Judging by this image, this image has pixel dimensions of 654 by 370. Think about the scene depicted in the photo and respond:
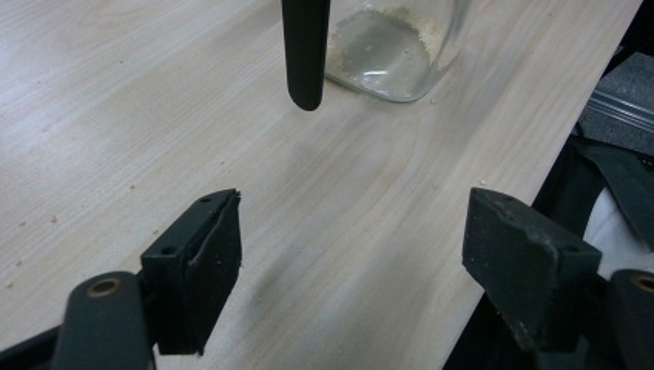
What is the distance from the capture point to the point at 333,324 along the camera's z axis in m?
0.114

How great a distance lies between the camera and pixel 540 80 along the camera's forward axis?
0.563 ft

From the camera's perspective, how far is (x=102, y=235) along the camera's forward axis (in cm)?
13.3

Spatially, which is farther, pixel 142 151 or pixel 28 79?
pixel 28 79

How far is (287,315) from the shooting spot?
0.381 ft

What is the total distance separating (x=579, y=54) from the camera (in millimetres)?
182

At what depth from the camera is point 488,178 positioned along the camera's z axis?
0.143 meters

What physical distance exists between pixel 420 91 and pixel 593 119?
3.835 ft

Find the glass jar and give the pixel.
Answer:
(394,51)

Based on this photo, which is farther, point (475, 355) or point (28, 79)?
point (28, 79)

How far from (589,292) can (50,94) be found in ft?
0.765

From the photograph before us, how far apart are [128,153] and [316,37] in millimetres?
103

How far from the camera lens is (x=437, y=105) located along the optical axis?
0.540ft

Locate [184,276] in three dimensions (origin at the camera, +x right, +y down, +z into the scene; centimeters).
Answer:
(-2.8, 1.8, 6.5)

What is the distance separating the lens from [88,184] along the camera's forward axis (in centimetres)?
14.4

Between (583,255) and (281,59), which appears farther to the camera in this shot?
(281,59)

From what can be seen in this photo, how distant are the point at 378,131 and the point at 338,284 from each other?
73 mm

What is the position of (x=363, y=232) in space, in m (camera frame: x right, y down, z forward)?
(0.014, 0.018, 0.131)
